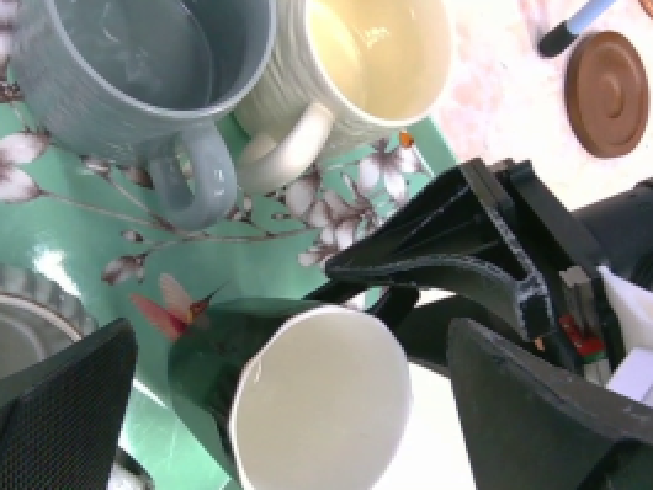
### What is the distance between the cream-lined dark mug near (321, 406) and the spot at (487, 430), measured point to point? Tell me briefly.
~12.4 centimetres

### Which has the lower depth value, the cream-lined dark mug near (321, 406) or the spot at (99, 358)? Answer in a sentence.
The nearer one is the spot at (99, 358).

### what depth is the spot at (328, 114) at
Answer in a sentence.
I'd say 25.1 centimetres.

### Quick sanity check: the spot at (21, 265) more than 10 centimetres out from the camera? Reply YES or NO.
YES

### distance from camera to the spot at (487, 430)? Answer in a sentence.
It's 12.0 centimetres away.

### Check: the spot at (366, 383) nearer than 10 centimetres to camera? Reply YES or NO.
NO

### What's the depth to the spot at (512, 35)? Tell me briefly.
Roughly 43.7 centimetres from the viewpoint.

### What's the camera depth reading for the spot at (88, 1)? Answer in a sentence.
The depth is 26.0 centimetres.

